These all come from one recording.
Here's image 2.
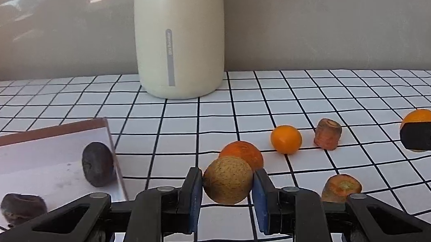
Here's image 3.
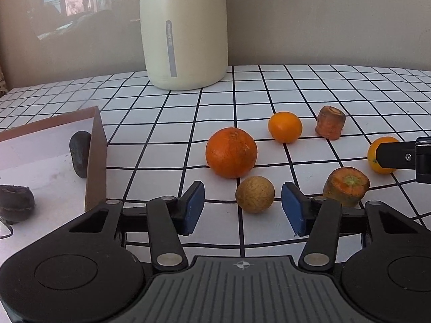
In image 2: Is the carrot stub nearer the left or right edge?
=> Right.
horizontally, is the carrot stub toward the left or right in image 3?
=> Right.
